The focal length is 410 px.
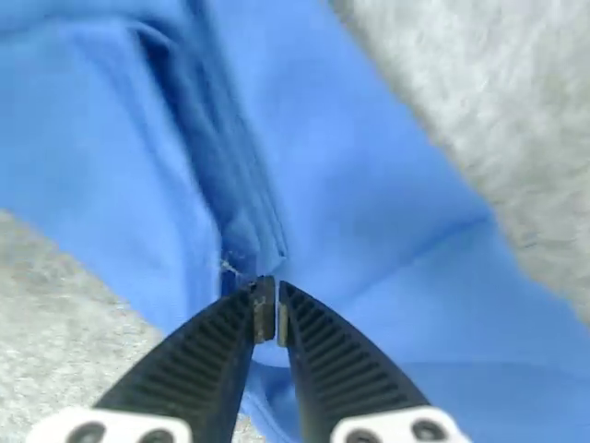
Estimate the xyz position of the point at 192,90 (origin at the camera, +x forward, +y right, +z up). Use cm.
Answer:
(13.9, -3.7, 4.4)

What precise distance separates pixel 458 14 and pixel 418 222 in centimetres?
7.1

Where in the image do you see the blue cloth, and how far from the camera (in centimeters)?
(369,185), 15.3 centimeters

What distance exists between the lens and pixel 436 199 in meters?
0.155

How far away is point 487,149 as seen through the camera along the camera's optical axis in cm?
14.8

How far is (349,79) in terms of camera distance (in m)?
0.137

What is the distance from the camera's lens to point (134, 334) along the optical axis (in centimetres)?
19.2

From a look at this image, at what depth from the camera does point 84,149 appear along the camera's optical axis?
0.143 meters

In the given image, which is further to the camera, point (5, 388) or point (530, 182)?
point (5, 388)

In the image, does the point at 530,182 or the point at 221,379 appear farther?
the point at 530,182

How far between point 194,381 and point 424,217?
10.5 cm

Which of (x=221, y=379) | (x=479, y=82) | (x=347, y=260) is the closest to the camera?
(x=221, y=379)

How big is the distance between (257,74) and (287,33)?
0.61 inches

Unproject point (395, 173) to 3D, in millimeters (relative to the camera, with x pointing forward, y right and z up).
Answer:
(151, 33, 18)

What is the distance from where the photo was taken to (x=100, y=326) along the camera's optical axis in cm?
19.0

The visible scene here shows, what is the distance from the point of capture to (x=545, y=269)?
17.1 cm

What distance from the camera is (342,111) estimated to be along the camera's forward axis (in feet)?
0.465
